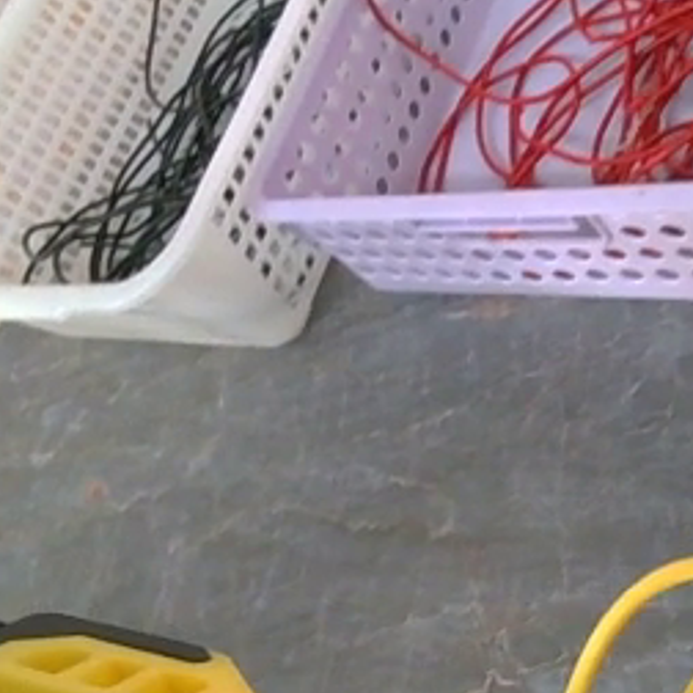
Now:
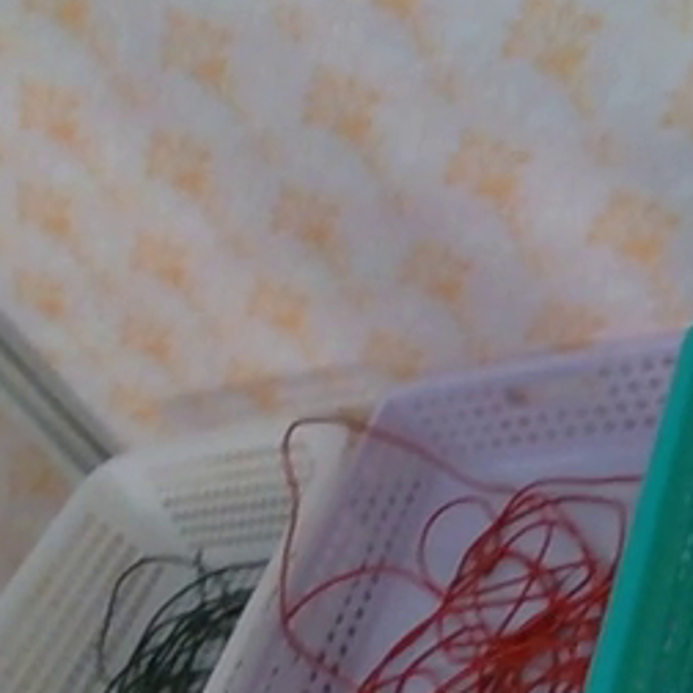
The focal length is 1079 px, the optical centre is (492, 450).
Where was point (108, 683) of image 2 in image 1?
[162, 108]
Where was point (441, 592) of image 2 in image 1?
out of view
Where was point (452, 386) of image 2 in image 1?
out of view
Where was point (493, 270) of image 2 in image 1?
out of view
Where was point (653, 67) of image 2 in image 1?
out of view
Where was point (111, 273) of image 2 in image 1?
out of view
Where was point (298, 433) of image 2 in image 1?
out of view
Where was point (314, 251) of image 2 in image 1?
out of view
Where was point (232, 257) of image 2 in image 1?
out of view
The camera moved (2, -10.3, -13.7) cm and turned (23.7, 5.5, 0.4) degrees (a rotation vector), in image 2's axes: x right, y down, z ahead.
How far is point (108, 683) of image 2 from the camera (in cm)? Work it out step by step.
In image 1: (162, 108)
Lens distortion: small
With the camera's turn undone = (162, 108) rotated by (-23.7, -5.5, -0.4) degrees = (60, 565)
Parallax in y = 565 - 683 = -118 px
Pixels from centre = 565 - 450 = 115 px
Depth = (focal length * move down - pixels from centre * move ahead) / parallax = (1079 * (-10.3) - 115 * (-13.7)) / (-118) = (-11113.7 - (-1575.5)) / (-118) = -9538.2 / (-118) = 80.8 cm
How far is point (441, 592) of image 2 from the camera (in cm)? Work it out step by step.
In image 1: out of view, so can't triangulate
Estimated depth: about 70.9 cm
